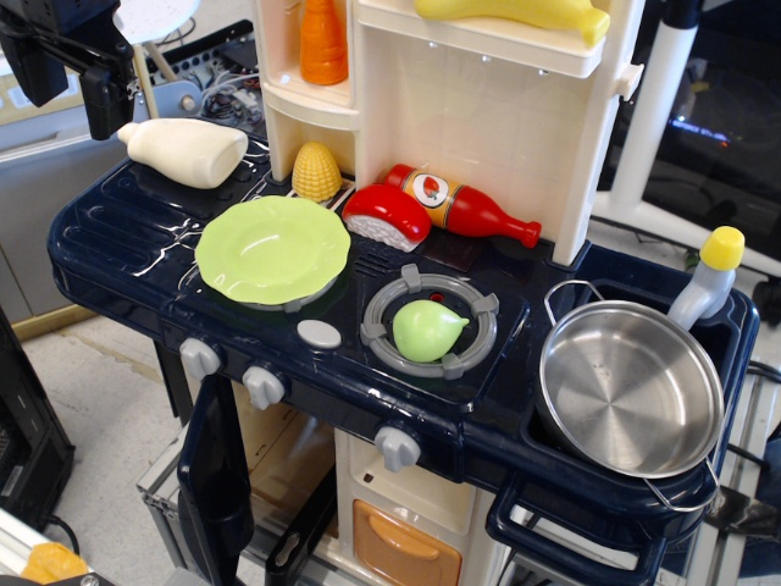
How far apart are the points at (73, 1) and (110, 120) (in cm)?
7.0
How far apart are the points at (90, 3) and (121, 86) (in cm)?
4.7
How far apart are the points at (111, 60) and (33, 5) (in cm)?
4.6
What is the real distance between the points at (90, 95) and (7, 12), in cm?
7.0
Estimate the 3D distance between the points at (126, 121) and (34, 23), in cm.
7.3
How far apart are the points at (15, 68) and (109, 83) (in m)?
0.07
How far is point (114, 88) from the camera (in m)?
0.41
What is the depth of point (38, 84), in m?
0.45
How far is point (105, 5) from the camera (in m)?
0.41
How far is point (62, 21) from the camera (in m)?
0.40
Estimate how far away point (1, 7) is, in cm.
42.6
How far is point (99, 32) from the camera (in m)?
0.40
